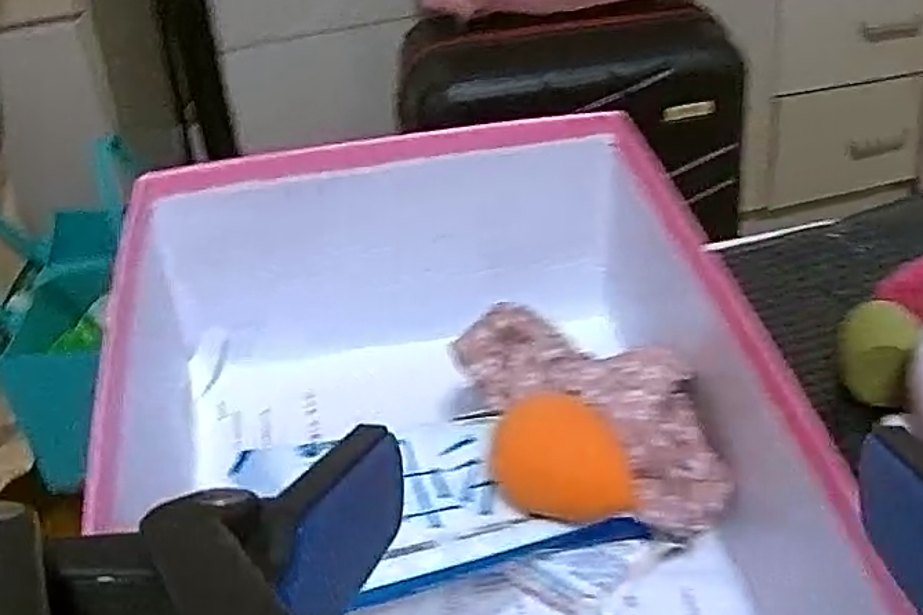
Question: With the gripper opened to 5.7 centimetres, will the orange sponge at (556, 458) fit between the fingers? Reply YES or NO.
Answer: YES

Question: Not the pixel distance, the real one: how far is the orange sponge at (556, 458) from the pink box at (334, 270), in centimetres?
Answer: That's roughly 15.8 centimetres.

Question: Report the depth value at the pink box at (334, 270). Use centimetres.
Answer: Around 42.9 centimetres.

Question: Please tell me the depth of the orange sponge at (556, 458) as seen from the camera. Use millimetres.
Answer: It's 320 millimetres away.

